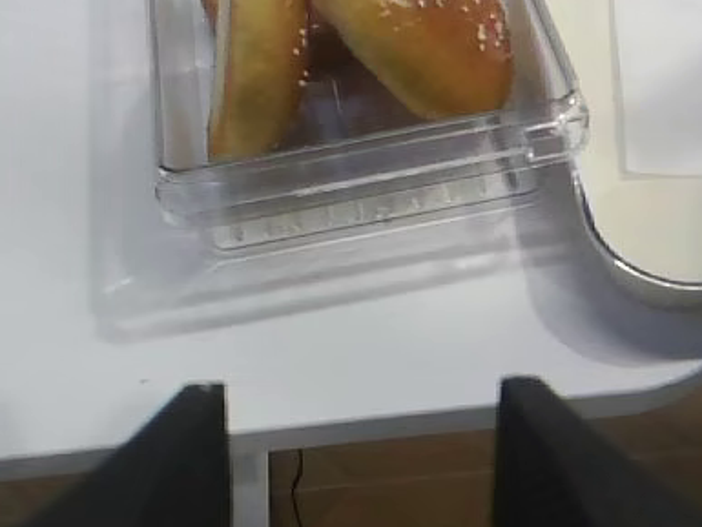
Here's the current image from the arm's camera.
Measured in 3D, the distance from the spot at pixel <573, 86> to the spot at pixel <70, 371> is 19.0 centimetres.
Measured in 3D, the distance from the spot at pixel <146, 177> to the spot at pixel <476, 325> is 14.0 centimetres.
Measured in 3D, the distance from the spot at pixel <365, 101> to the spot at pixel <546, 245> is 8.9 centimetres.
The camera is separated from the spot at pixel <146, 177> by 34.3 centimetres.
